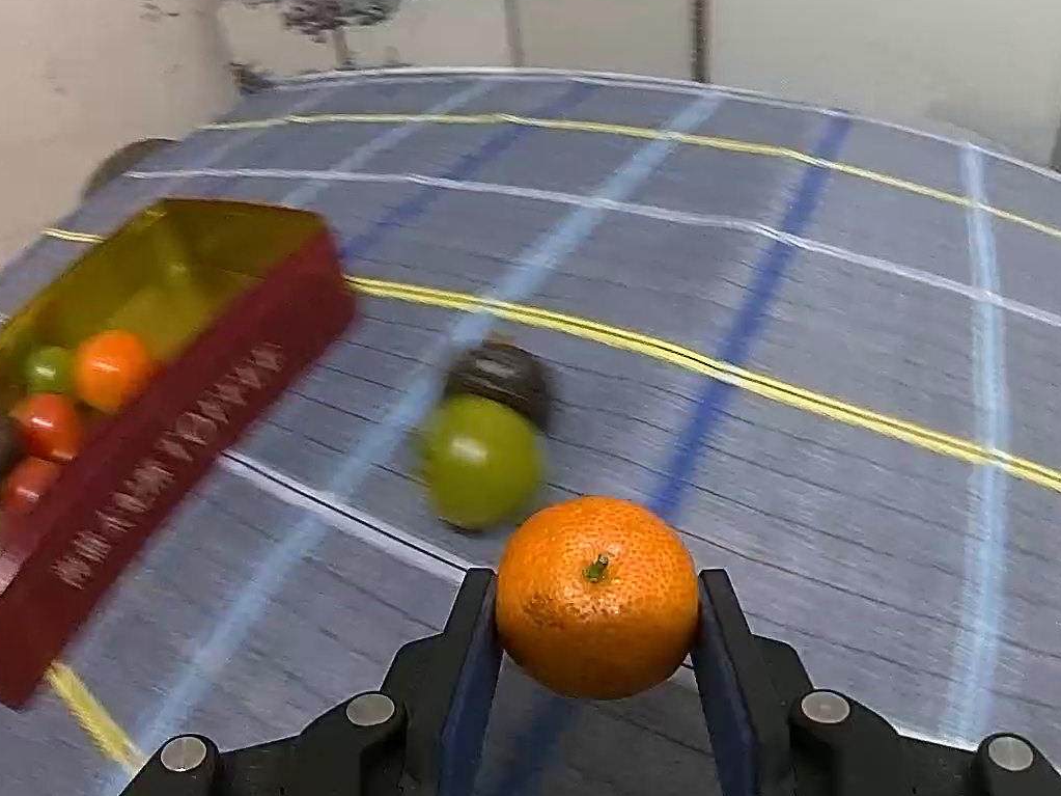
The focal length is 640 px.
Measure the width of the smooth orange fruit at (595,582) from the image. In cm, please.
3.5 centimeters, roughly.

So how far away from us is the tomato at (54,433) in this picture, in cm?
It's about 20.8 centimeters away.

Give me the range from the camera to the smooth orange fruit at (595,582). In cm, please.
The camera is 10.3 centimeters from the smooth orange fruit at (595,582).

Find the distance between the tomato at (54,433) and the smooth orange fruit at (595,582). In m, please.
0.262 meters or so.

